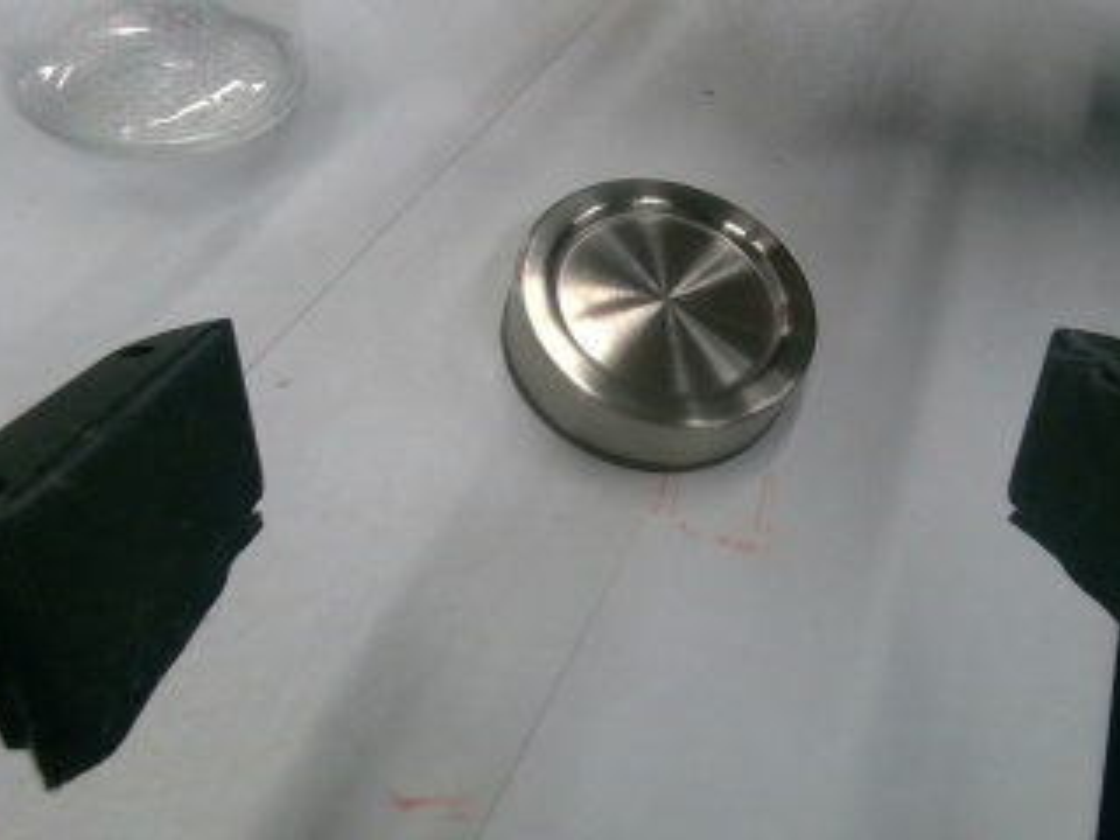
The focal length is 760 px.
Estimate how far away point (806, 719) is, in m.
0.152
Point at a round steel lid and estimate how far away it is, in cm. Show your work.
Position in the image: (656, 330)
Edges: (520, 279), (803, 373)
Size in pixels = √((803 − 520)² + (373 − 279)²) = 298 px
Real size ≈ 6.7 cm
Depth = focal length × real size ÷ size in pixels = 760 × 6.7 ÷ 298 = 17.1 cm
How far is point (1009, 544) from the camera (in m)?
0.181
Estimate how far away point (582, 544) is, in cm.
16.1
